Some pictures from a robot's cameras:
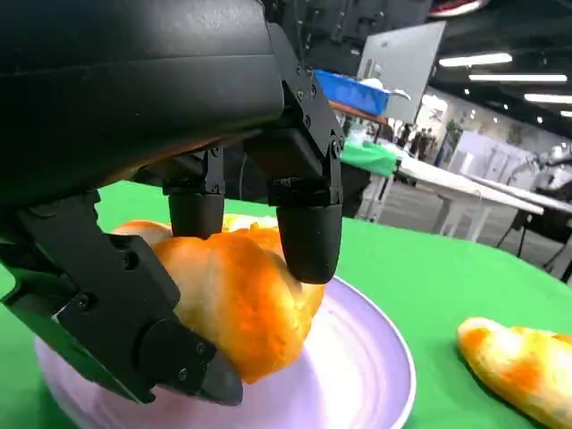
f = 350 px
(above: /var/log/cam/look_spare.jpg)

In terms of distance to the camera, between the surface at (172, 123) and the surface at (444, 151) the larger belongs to the surface at (444, 151).
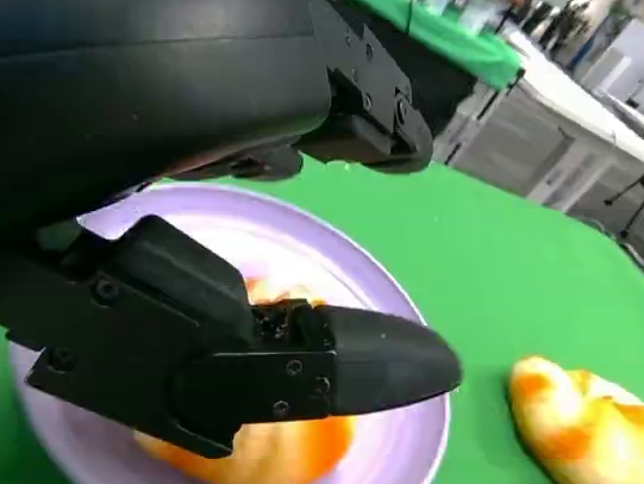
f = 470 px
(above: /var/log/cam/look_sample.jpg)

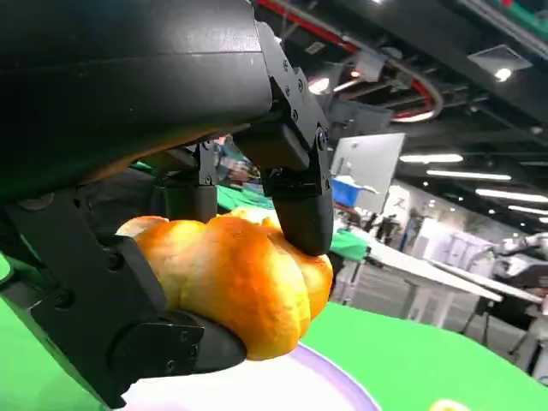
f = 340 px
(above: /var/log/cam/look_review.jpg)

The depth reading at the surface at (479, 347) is 2.0 feet.
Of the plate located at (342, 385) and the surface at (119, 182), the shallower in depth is the plate located at (342, 385).
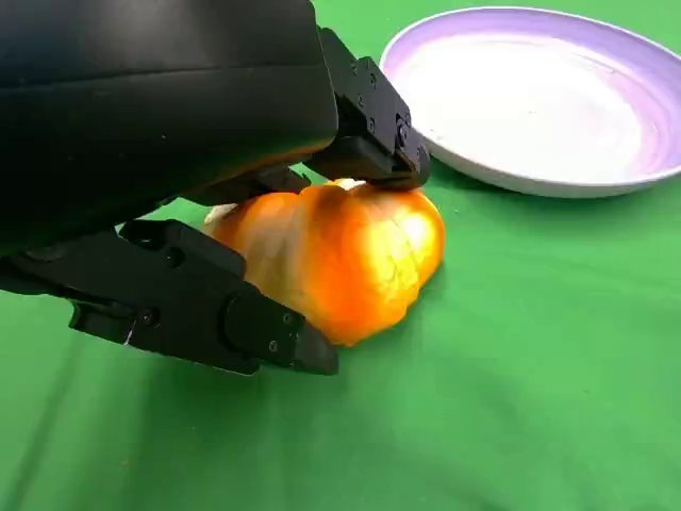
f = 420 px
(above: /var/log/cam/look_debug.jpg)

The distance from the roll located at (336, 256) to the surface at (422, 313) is 0.2 feet.
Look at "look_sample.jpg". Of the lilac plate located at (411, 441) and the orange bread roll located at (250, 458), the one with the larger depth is the lilac plate.
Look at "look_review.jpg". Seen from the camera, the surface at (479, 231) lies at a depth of 19.6 feet.
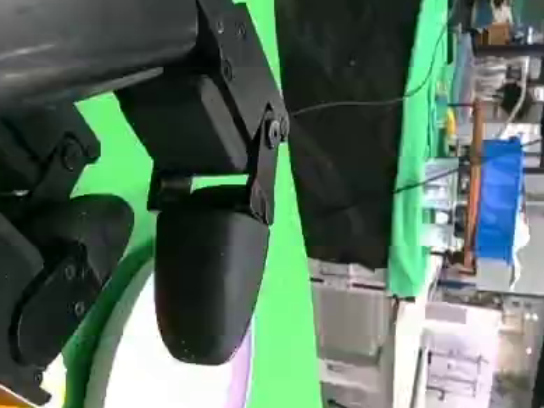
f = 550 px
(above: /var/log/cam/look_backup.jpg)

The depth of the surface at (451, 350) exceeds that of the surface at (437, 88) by 18.5 feet.
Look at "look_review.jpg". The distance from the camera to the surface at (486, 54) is 11.5 feet.
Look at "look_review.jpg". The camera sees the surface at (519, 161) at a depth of 18.2 feet.
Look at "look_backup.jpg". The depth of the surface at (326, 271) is 4.0 feet.
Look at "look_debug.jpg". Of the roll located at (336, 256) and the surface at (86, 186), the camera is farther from the roll located at (336, 256).
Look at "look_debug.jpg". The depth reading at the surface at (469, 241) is 0.6 feet.
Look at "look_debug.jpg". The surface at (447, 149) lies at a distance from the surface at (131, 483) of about 0.6 feet.
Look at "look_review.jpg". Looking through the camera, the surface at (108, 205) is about 2.8 feet away.
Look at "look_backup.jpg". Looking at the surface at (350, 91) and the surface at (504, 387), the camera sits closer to the surface at (350, 91).
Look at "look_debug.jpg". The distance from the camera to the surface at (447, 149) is 0.7 feet.
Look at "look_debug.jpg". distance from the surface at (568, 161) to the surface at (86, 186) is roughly 0.8 feet
